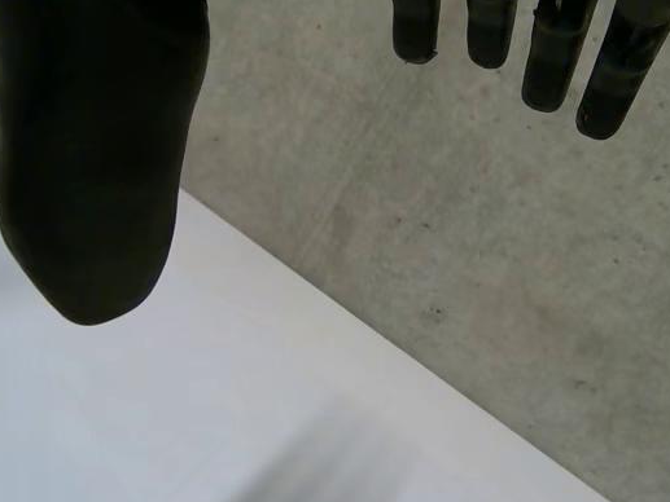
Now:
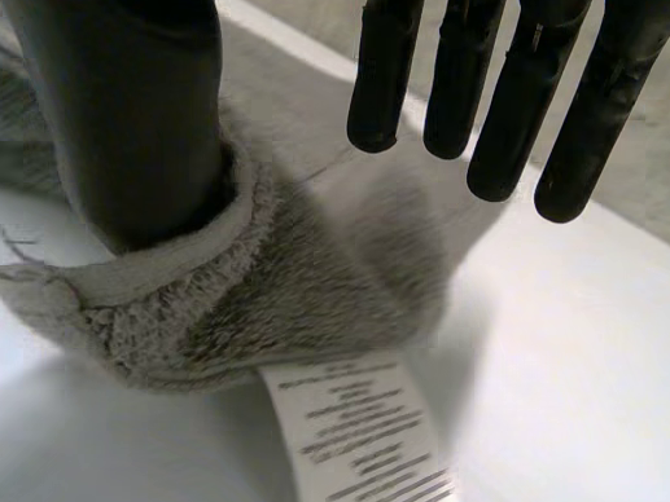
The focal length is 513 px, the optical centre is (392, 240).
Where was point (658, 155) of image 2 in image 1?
[597, 417]
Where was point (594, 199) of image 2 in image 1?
[539, 447]
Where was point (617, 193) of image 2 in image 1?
[560, 445]
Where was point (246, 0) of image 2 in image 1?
[243, 232]
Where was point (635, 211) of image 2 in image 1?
[577, 464]
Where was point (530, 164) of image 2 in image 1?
[480, 411]
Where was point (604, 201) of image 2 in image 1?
[548, 450]
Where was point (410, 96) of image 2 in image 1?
[376, 336]
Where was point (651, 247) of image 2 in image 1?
out of view
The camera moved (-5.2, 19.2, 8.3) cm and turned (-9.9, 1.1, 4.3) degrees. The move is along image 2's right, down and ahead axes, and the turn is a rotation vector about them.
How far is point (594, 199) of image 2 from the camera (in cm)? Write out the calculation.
In image 1: (539, 447)
Lens distortion: small
Without the rotation = (539, 447) rotated by (9.9, -1.1, -4.3) degrees = (532, 339)
Shift in y = 339 − 199 = 140 px
Pixels from centre = 339 − 240 = 99 px
Depth = (focal length × move down − pixels from centre × move ahead) ÷ shift = (513 × 19.2 − 99 × 8.3) ÷ 140 = (9849.6 − 821.7) ÷ 140 = 9027.9 ÷ 140 = 64.5 cm
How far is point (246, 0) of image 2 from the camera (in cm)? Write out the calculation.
In image 1: (243, 232)
Lens distortion: small
Without the rotation = (243, 232) rotated by (9.9, -1.1, -4.3) degrees = (226, 154)
Shift in y = 154 − 0 = 154 px
Pixels from centre = 154 − 240 = -86 px
Depth = (focal length × move down − pixels from centre × move ahead) ÷ shift = (513 × 19.2 − (-86) × 8.3) ÷ 154 = (9849.6 − (-713.8)) ÷ 154 = 10563.4 ÷ 154 = 68.6 cm
